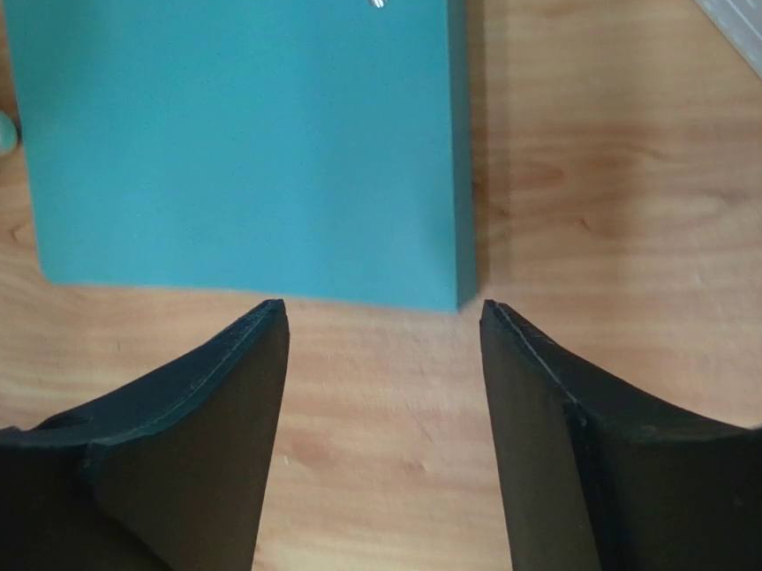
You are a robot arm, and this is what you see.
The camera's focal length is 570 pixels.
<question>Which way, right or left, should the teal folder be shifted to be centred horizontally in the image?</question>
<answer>Right.</answer>
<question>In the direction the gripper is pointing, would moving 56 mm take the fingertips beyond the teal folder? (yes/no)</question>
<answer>No.</answer>
